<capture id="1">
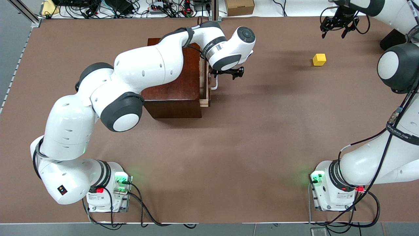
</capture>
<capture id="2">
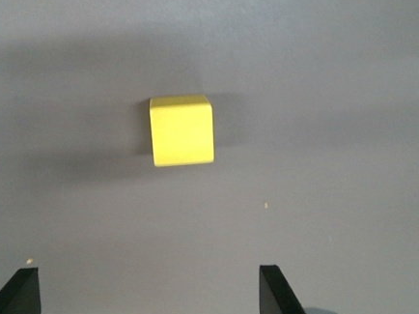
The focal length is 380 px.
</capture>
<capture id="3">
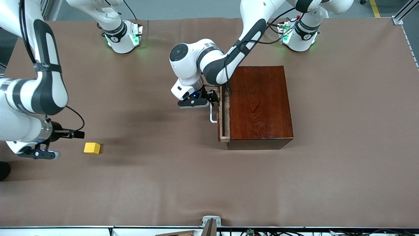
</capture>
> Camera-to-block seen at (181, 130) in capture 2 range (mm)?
Depth: 298 mm.
